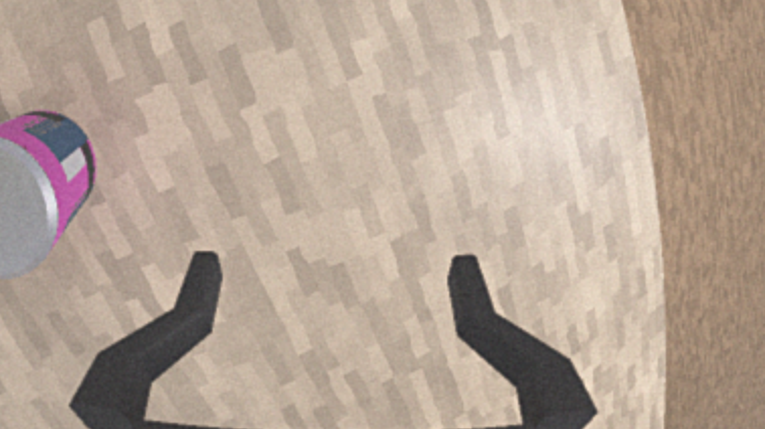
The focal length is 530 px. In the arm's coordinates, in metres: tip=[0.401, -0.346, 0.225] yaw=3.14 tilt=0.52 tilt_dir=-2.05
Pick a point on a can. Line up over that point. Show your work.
Can: at (11, 193)
Where the gripper would land: (260, 147)
Error right in the picture ≈ -0.134 m
Error up in the picture ≈ 0.004 m
Picture right, in the arm's axes = (cos(yaw), sin(yaw)) = (cos(3.14), sin(3.14)) = (-1.000, 0.002)
Picture up, in the arm's axes = (-sin(yaw), cos(yaw)) = (-0.002, -1.000)
Move = error right × picture right + error up × picture up = -0.134 × (-1.000, 0.002) + 0.004 × (-0.002, -1.000) = (0.134, -0.004) m
New position = tip + move = (0.401, -0.346) + (0.134, -0.004) = (0.535, -0.350) m
Distance to move = √(0.134² + (-0.004)²) = 0.134 m
Lined up before moving (within 0.02 m)? 0.134 ≥ 0.02, so no
